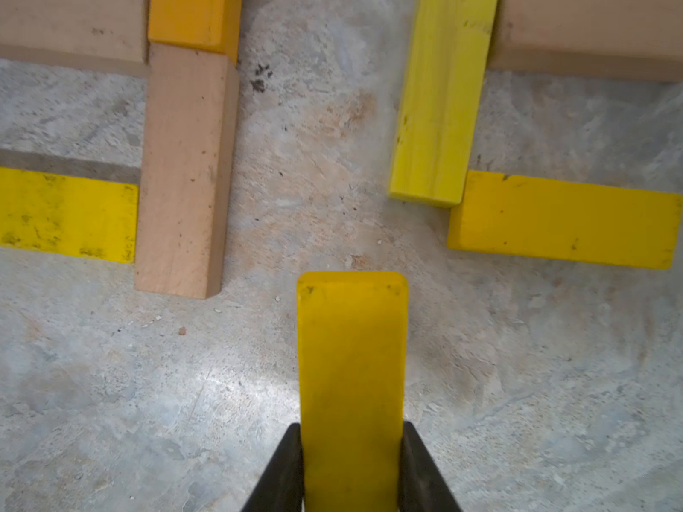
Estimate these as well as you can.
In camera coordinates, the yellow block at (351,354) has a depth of 7.4 cm.
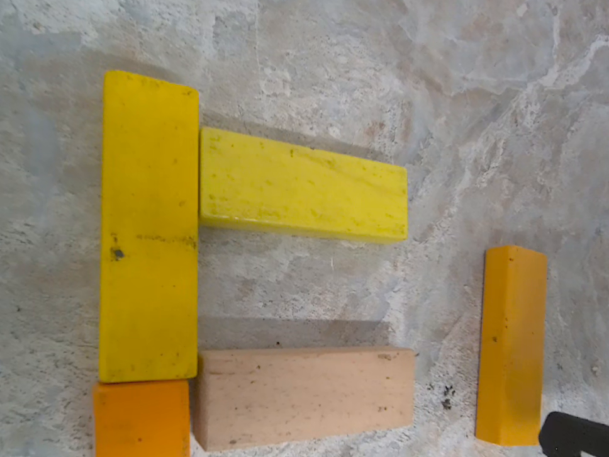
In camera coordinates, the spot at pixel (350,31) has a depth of 19.6 cm.
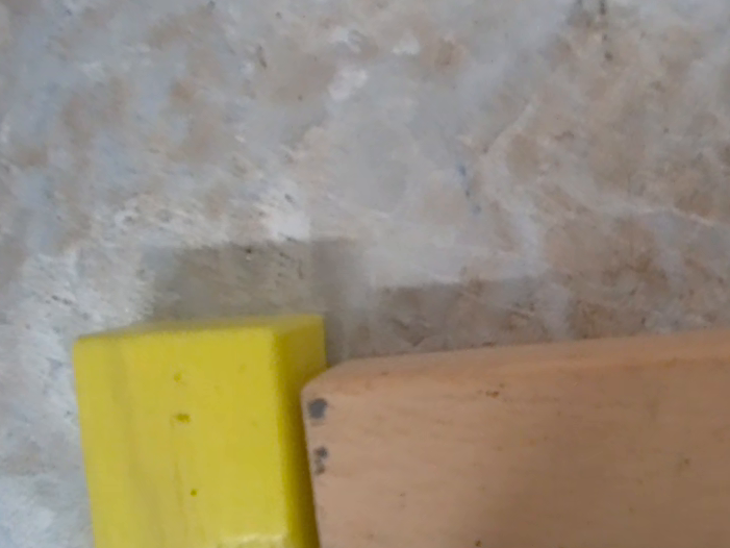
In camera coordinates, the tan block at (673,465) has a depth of 8.1 cm.
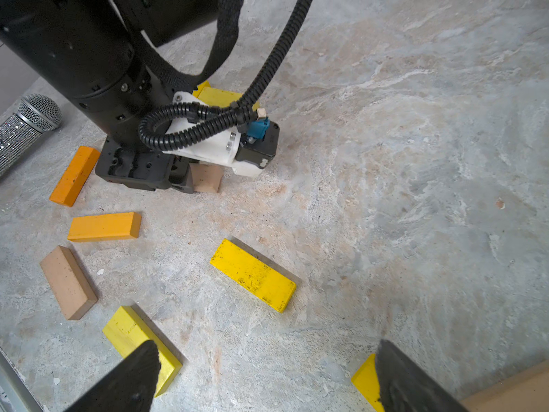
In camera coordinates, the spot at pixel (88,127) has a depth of 38.3 cm.
